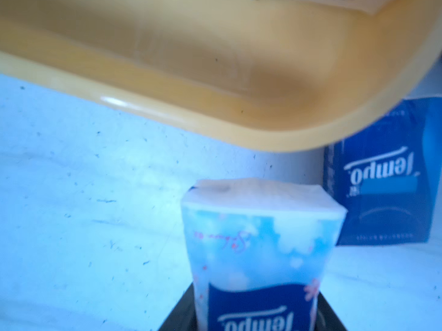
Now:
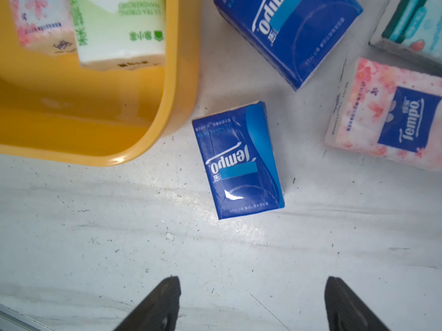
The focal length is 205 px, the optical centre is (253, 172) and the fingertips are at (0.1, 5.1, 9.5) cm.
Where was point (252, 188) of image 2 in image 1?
[399, 212]
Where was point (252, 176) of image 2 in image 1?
[406, 196]
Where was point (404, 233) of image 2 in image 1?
out of view
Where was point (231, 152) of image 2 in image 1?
[388, 159]
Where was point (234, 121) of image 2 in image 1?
[408, 115]
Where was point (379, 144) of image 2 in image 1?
out of view
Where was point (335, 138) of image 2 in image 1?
out of view
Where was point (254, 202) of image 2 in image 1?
[394, 231]
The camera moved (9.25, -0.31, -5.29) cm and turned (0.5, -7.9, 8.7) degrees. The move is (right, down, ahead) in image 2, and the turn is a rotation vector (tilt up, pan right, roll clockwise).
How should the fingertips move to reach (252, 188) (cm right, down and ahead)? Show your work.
Match in image 1: (399, 212)
Lens distortion: small
With the camera's turn undone = (399, 212) rotated by (-0.5, 7.9, -8.7) degrees = (452, 191)
Shift in x = 452 − 252 = 200 px
Pixels from centre = 452 − 253 = 199 px
Depth = (focal length × move right − pixels from centre × move ahead) / shift = (205 × 9.25 − 199 × (-5.29)) / 200 = (1896.25 − (-1052.71)) / 200 = 2948.96 / 200 = 14.7 cm
Right of the camera ≈ -0.1 cm
Down from the camera ≈ 1.0 cm
Offset = (right, down, depth) − fingertips = (-0.1, 1.0, 14.7) − (0.1, 5.1, 9.5) = (-0.2, -4.1, 5.2) cm
Between the fingers? no
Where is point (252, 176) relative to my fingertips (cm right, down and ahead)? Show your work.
Match in image 1: (406, 196)
Lens distortion: small
With the camera's turn undone = (406, 196) rotated by (-0.5, 7.9, -8.7) degrees = (458, 172)
Shift in x = 458 − 252 = 206 px
Pixels from centre = 458 − 253 = 205 px
Depth = (focal length × move right − pixels from centre × move ahead) / shift = (205 × 9.25 − 205 × (-5.29)) / 206 = (1896.25 − (-1084.45)) / 206 = 2980.7 / 206 = 14.5 cm
Right of the camera = (x − centre x) × depth / focal length = (252 − 253) × 14.5 / 205 = -0.1 cm
Down from the camera = (y − centre y) × depth / focal length = (176 − 172) × 14.5 / 205 = 0.3 cm
Offset = (right, down, depth) − fingertips = (-0.1, 0.3, 14.5) − (0.1, 5.1, 9.5) = (-0.2, -4.8, 5.0) cm
Between the fingers? no
